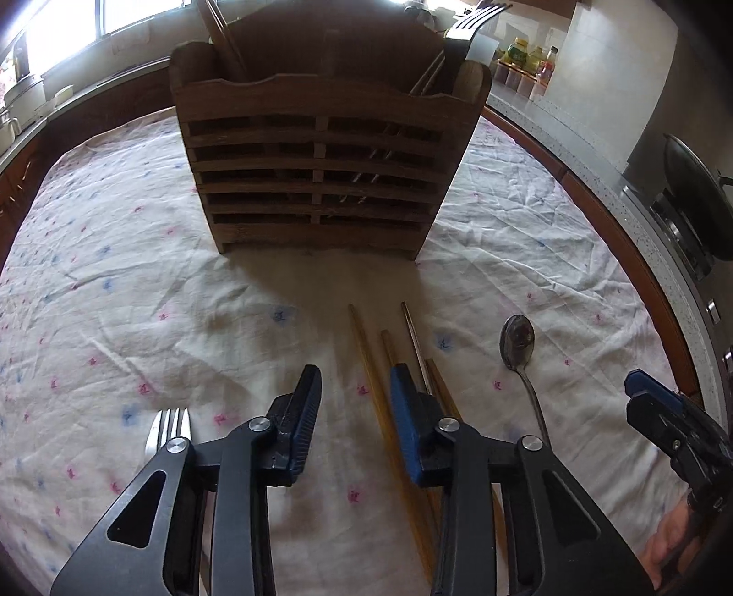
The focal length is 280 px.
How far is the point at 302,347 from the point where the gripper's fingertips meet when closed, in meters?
0.034

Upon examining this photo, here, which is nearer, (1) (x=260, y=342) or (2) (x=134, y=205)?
(1) (x=260, y=342)

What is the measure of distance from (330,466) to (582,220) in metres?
0.414

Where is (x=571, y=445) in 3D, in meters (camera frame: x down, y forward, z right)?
(0.099, 0.130, 0.149)

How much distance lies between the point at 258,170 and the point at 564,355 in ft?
0.798

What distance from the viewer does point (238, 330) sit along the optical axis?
14.8 cm

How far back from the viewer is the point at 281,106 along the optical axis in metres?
0.101

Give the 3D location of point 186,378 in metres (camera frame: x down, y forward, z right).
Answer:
(0.041, 0.129, -0.089)

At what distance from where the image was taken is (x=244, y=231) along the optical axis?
0.546 ft

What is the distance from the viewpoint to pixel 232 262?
0.173 meters

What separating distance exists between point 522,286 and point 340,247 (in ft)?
0.483

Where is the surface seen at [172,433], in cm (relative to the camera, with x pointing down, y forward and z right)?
(6.7, 11.0, -9.1)

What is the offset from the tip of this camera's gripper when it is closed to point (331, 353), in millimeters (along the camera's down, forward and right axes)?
(-7, 19, -11)

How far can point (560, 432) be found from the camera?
0.136 meters

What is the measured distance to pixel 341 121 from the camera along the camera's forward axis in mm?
111

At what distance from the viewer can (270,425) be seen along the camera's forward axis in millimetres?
77

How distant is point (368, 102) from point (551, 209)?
298mm

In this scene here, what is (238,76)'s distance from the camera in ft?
0.367

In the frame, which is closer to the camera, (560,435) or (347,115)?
(347,115)

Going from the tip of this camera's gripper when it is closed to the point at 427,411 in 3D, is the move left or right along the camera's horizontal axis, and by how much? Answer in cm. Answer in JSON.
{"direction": "right", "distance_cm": 2.5}

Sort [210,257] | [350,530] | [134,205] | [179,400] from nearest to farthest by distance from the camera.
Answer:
[350,530] < [179,400] < [210,257] < [134,205]

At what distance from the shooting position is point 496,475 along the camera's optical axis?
64mm

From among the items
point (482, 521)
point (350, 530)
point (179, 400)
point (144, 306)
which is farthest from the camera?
point (144, 306)

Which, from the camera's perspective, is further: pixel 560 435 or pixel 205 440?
pixel 560 435

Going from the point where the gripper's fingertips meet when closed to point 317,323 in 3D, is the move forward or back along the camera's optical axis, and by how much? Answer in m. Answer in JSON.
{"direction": "forward", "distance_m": 0.028}

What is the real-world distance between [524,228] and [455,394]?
0.197 metres
